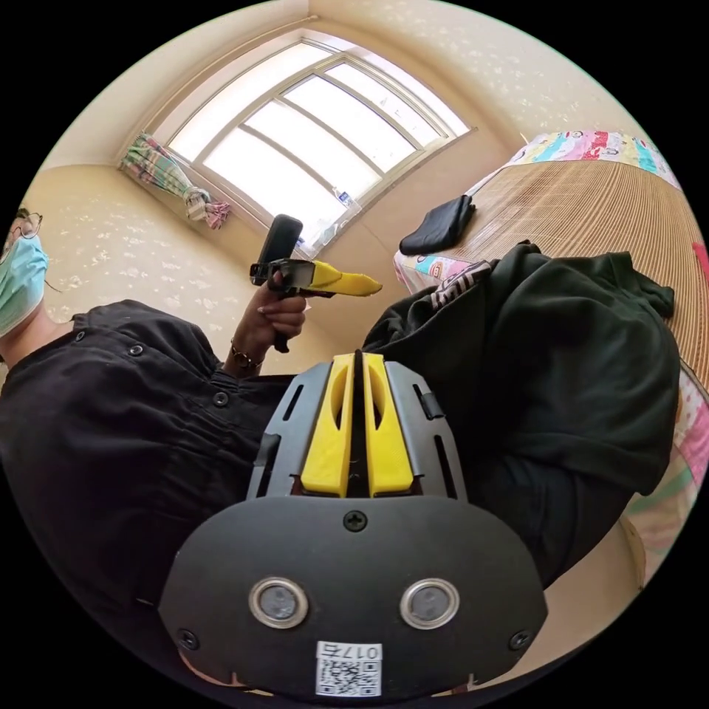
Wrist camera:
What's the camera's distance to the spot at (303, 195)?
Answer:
4.4 feet
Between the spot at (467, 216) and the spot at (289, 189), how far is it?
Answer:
4.8 feet
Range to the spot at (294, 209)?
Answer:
4.6 feet
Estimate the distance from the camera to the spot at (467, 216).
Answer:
2.1 feet
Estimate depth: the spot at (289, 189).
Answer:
4.3 feet
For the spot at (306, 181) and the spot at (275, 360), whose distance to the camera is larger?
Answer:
the spot at (306, 181)
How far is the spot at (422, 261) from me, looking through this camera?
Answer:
2.4 feet
